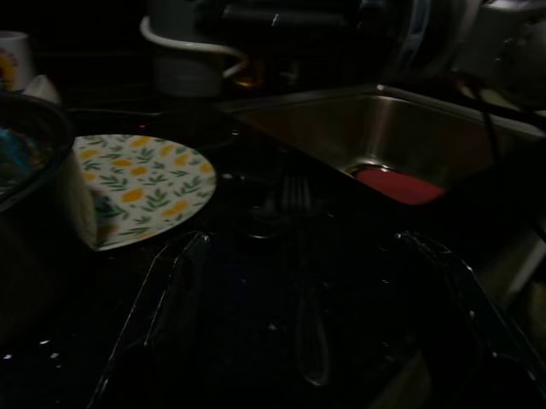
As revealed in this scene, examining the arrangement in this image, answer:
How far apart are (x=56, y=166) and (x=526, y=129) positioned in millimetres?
755

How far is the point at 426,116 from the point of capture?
2.484 ft

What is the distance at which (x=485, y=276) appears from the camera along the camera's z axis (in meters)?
0.25

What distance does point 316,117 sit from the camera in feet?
2.34

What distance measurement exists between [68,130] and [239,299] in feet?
0.42

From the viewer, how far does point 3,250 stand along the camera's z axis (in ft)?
0.44

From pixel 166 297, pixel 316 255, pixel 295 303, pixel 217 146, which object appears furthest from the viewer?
pixel 217 146

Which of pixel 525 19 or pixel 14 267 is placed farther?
pixel 525 19

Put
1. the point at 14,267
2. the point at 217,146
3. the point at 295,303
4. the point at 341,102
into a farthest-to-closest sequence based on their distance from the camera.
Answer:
the point at 341,102 > the point at 217,146 > the point at 295,303 > the point at 14,267

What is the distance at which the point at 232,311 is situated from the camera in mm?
193

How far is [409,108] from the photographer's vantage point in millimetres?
776

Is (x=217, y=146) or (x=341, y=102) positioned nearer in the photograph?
(x=217, y=146)

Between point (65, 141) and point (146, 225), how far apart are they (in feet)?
0.29

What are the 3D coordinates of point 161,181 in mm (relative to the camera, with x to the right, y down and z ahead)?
(-100, -19, 302)

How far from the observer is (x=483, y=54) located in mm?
208

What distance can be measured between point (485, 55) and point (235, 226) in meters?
0.19

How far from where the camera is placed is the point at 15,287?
0.15 metres

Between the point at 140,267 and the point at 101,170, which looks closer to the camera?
the point at 140,267

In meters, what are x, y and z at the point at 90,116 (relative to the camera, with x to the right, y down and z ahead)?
(-0.231, -0.107, 0.426)

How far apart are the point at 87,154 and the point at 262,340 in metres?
0.26

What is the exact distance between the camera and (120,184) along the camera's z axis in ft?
0.96

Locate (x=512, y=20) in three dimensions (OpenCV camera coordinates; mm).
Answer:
(133, -103, 196)

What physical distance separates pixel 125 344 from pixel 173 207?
21.3 centimetres
